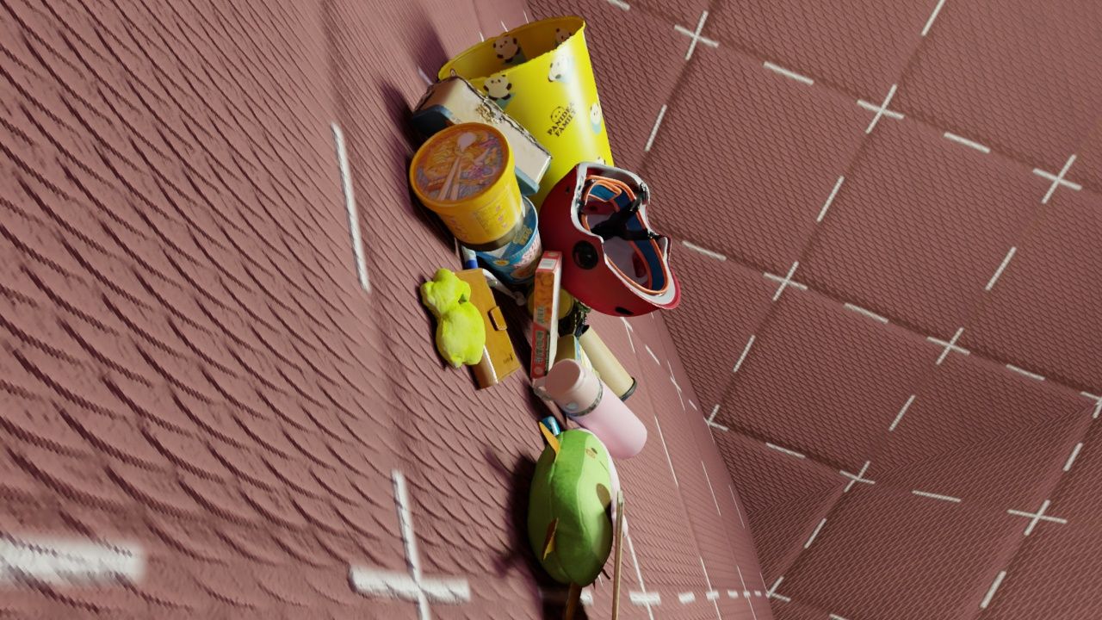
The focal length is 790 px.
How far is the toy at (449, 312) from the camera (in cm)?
80.4
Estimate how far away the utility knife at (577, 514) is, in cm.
99.9
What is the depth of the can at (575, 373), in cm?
115.8
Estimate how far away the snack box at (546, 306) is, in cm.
104.9
